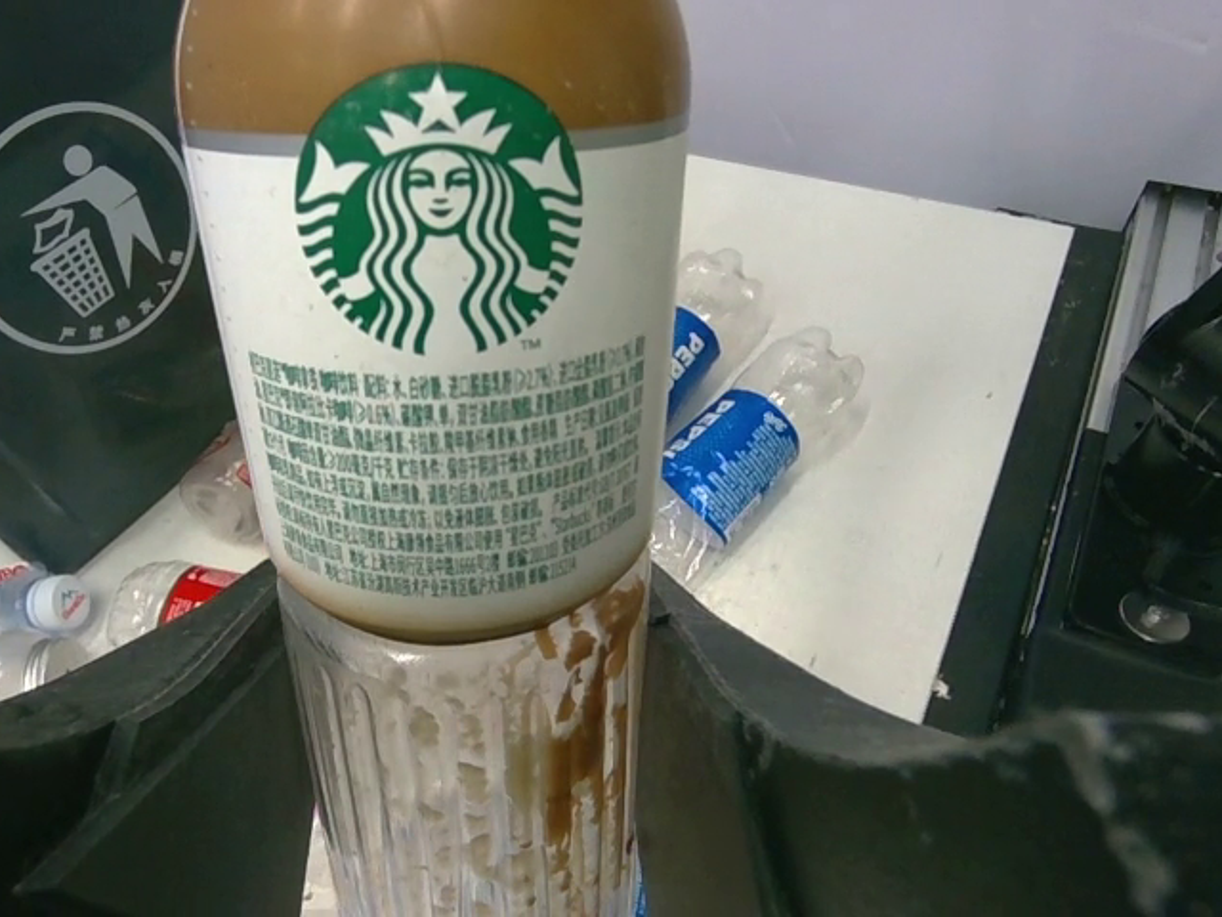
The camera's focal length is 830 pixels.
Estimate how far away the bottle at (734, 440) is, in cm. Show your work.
True size ≈ 5.5 cm
Endpoints: (703, 413), (778, 478)
Apparent size = √((778 - 703)² + (478 - 413)²) = 99 px
Distance = focal length · true size / apparent size = 830 · 5.5 / 99 = 46.1 cm
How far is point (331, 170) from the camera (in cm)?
6.9
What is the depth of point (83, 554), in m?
0.523
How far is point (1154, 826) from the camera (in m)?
0.031
